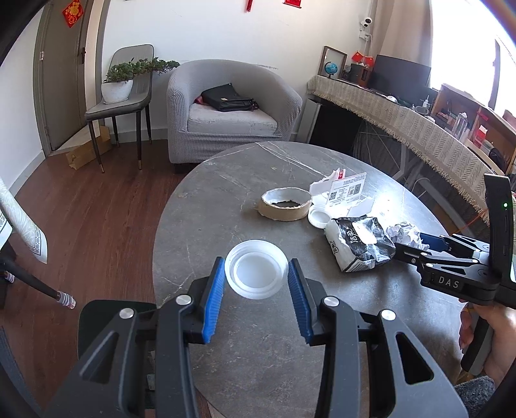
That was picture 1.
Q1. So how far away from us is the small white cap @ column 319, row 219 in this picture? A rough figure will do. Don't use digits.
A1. Twenty-one centimetres

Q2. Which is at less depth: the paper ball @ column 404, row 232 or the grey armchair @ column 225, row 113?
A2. The paper ball

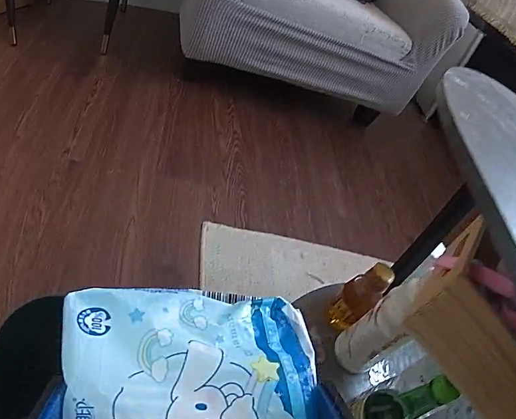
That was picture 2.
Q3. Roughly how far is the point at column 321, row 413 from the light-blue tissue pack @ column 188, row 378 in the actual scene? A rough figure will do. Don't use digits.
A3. Four centimetres

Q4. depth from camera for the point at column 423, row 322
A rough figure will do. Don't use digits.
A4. Thirty-one centimetres

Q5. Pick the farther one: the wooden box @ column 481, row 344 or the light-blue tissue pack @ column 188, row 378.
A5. The wooden box

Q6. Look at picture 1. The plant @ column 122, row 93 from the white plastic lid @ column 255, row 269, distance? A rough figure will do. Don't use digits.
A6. One hundred thirty-three centimetres

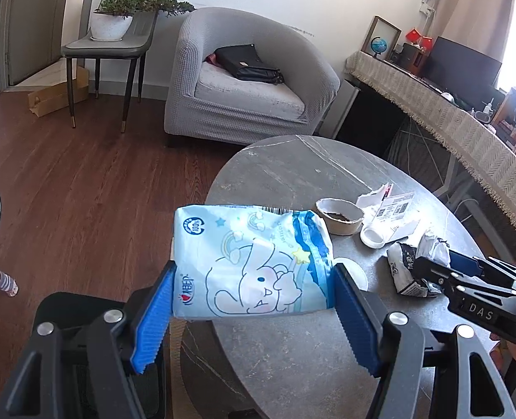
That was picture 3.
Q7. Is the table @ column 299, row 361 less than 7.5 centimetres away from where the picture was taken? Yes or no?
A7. No

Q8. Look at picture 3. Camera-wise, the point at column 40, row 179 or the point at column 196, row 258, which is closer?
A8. The point at column 196, row 258

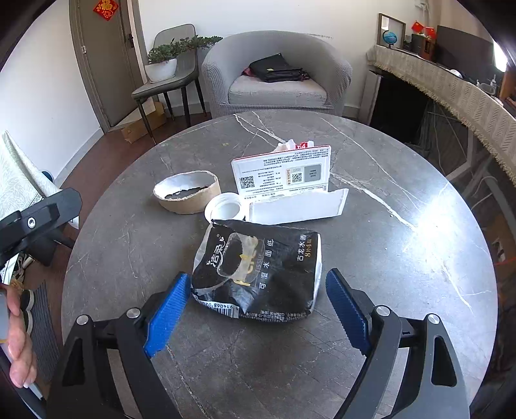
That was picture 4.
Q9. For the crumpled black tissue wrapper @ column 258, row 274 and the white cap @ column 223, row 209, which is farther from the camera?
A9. The white cap

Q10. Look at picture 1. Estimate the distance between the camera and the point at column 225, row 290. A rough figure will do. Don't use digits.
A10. Fourteen centimetres

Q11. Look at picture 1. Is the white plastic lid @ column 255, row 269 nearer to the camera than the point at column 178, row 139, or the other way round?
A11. The white plastic lid @ column 255, row 269

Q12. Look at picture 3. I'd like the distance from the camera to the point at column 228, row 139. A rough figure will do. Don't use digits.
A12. One hundred nine centimetres

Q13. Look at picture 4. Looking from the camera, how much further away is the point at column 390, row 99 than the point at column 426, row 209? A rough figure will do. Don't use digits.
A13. Seventy-nine centimetres

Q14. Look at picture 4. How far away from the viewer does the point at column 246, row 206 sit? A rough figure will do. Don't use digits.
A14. Fifteen centimetres

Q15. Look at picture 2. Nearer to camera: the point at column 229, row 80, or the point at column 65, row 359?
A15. The point at column 65, row 359

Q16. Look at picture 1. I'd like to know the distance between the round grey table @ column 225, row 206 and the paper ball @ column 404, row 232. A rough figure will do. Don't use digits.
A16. Twenty-one centimetres

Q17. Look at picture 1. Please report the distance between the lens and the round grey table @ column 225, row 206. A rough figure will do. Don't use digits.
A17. Twenty-one centimetres

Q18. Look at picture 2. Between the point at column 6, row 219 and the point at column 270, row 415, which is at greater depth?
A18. The point at column 6, row 219

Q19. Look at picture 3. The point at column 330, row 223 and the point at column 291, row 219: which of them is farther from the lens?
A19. The point at column 330, row 223

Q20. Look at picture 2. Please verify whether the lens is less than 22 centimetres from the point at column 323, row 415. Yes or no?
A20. Yes

